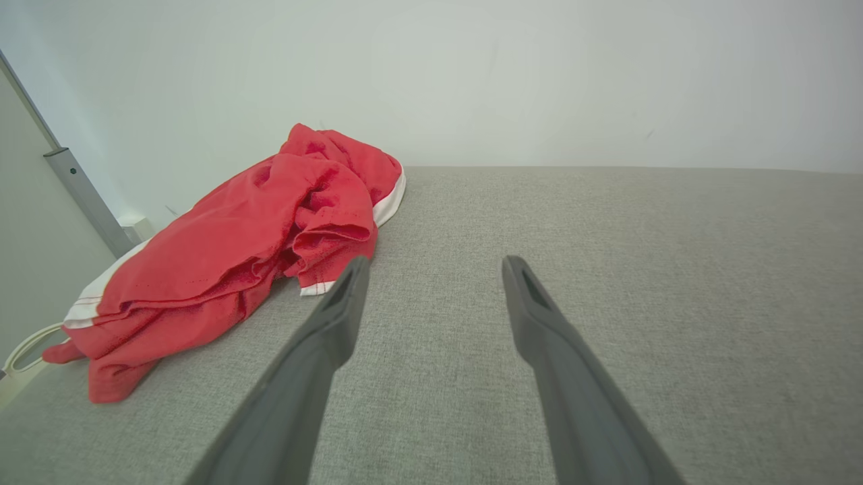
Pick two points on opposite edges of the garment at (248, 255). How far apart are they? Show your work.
Actual span ~ 30.0 cm
Endpoints: (88, 378), (384, 152)
Span in pixels = sqrt((384 - 88)**2 + (378 - 152)**2) = 372 px
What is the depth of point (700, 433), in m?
0.158
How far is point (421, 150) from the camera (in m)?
0.628
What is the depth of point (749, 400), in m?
0.166
